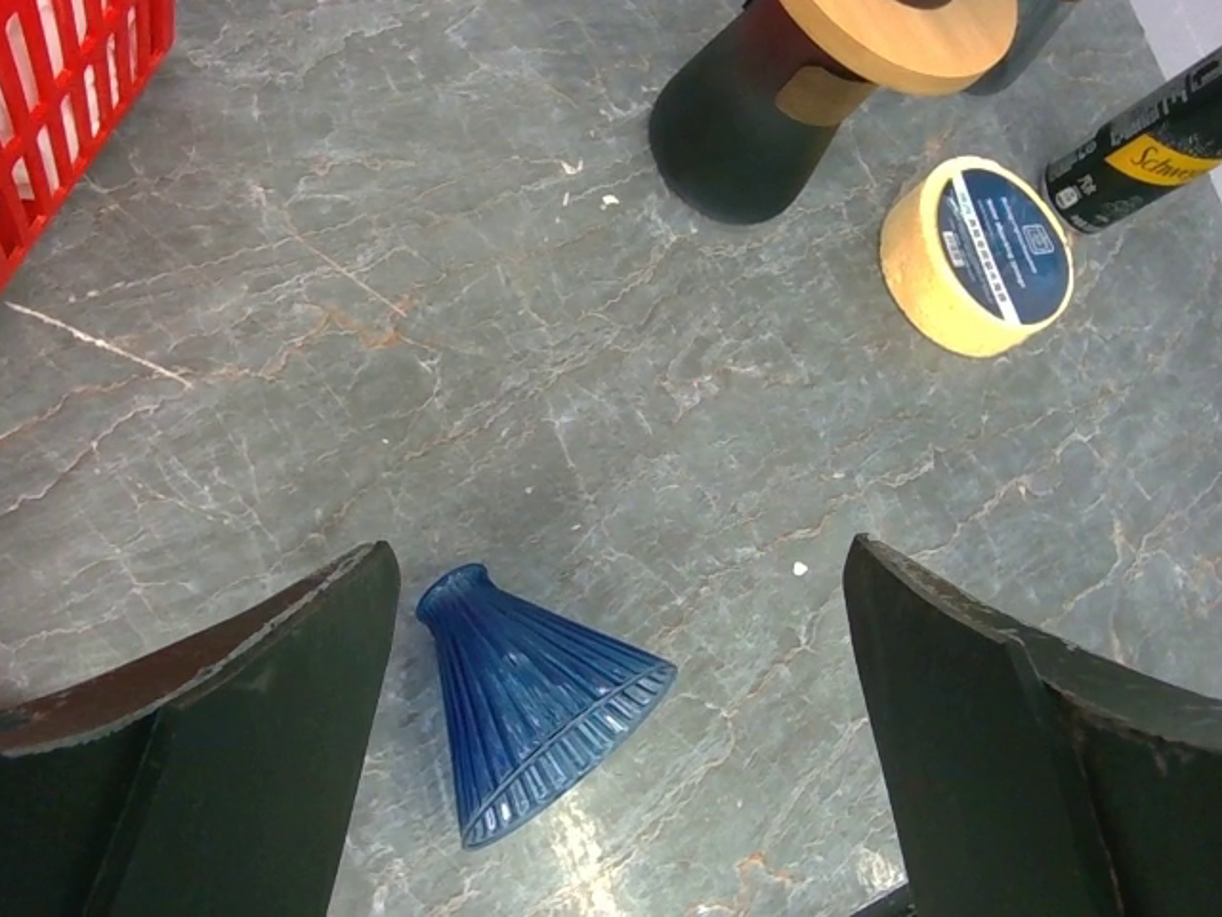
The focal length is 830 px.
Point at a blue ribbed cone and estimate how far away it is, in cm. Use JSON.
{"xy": [535, 698], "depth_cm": 27.4}
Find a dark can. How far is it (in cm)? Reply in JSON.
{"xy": [1192, 119], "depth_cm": 44.5}
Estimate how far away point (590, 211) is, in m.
0.406
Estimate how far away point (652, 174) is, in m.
0.425
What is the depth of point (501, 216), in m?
0.387
